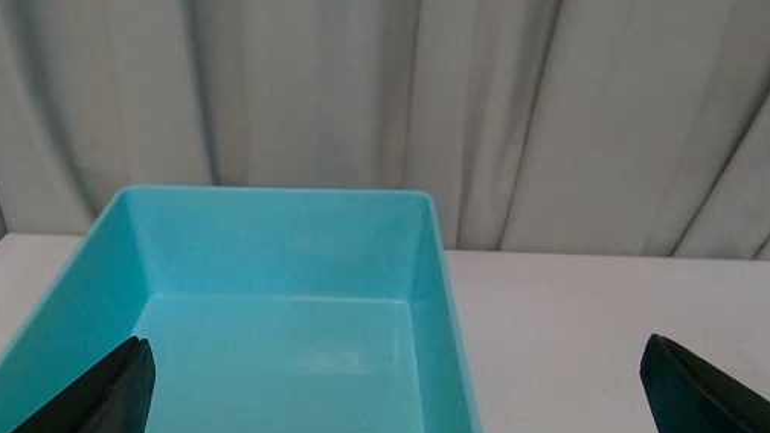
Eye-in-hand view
Input: How far forward must the end effector still travel before its fingertips come level with the teal bin @ 290,374 in inches? No need to be exact.
Output: 10 inches
Input: Which way to the teal bin @ 290,374 from the tool tip, left or right?
Output: Left
Input: In the gripper frame, how far must I translate up or down so I'm aligned with the teal bin @ 290,374 in inches? No need to be exact.
Output: Down 10 inches
